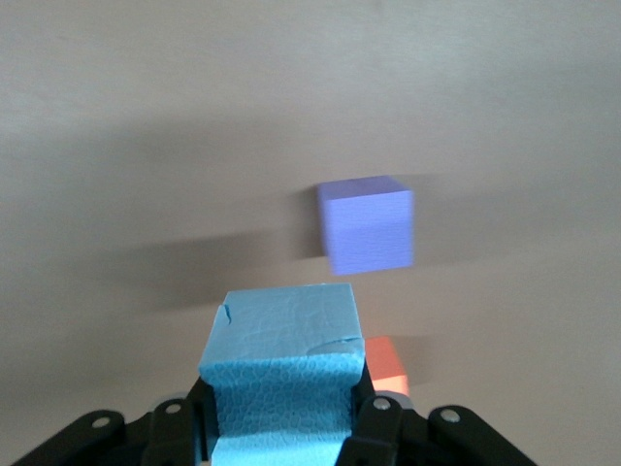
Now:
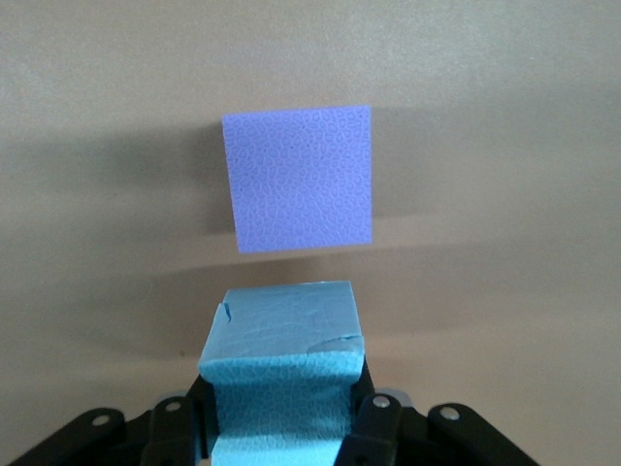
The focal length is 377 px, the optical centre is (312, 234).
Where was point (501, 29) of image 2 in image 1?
[483, 123]
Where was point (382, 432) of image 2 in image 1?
on the gripper
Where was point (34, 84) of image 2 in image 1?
[191, 172]
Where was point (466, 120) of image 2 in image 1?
[463, 178]
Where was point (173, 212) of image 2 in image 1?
[275, 246]
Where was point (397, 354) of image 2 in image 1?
[422, 332]
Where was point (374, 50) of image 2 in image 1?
[405, 140]
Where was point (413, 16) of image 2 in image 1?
[429, 118]
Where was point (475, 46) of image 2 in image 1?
[468, 133]
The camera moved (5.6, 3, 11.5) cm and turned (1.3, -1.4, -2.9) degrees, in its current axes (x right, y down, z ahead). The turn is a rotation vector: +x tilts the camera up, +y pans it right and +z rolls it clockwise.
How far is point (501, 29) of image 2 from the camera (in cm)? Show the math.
Same point in image 1: (483, 123)
Lens distortion: small
With the camera's turn undone = (483, 123) rotated by (-1.3, 1.4, 2.9) degrees = (498, 140)
Shift in y = 140 - 29 = 111 px
Pixels from centre = 140 - 234 = -94 px
Depth = (focal length × move down - pixels from centre × move ahead) / shift = (377 × 3 - (-94) × 11.5) / 111 = (1131 - (-1081)) / 111 = 2212 / 111 = 19.9 cm
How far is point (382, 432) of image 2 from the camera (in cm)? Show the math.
Same point in image 1: it moves with the camera, so can't triangulate
Estimated depth ≈ 10.1 cm
